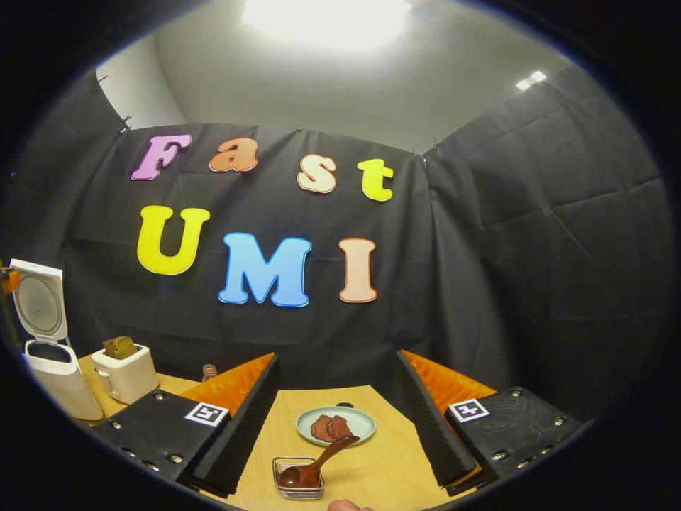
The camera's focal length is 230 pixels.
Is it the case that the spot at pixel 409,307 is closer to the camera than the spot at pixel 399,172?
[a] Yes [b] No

a

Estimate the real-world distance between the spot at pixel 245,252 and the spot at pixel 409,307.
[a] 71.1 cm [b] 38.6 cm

a

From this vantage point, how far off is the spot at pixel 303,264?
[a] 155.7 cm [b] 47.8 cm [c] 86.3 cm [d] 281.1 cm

c

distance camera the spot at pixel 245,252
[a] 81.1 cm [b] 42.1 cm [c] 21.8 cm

a

